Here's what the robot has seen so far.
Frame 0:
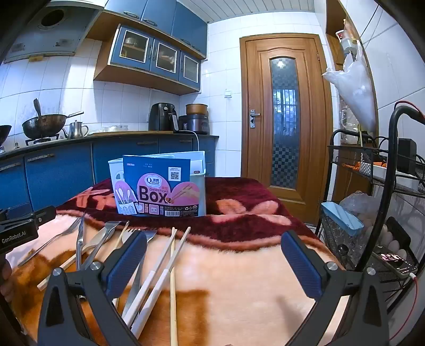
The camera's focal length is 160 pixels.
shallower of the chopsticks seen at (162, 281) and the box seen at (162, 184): The chopsticks
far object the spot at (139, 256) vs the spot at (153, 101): The spot at (153, 101)
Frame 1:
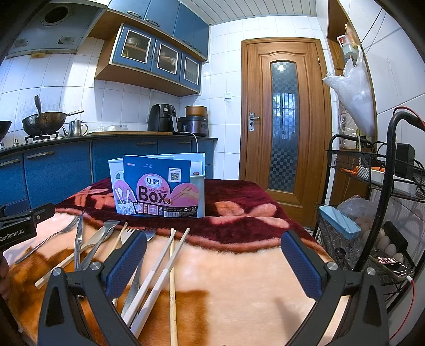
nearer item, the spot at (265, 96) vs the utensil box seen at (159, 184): The utensil box seen at (159, 184)
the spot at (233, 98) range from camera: 1.47 m
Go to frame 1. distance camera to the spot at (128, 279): 0.07 m
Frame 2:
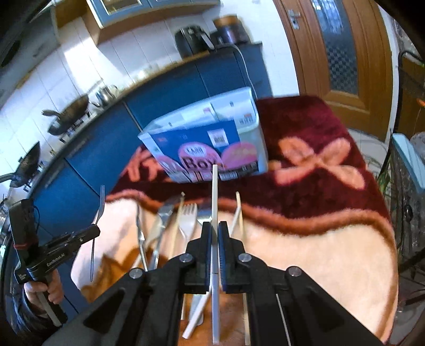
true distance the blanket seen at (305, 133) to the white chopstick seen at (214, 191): 0.23 m
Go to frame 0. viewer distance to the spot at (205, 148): 1.50 m
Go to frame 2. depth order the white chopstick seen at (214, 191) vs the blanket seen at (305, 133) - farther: The blanket
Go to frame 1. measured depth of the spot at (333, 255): 0.27 m
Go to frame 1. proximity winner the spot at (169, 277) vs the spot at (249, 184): The spot at (169, 277)
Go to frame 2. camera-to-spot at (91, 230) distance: 0.19 m
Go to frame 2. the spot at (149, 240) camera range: 0.22 m
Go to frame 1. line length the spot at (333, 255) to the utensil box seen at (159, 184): 0.39 m
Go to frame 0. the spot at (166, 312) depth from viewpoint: 0.10 m
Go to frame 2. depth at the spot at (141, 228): 0.23 m
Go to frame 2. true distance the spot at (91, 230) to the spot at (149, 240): 0.10 m
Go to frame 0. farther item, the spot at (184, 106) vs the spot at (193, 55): The spot at (184, 106)
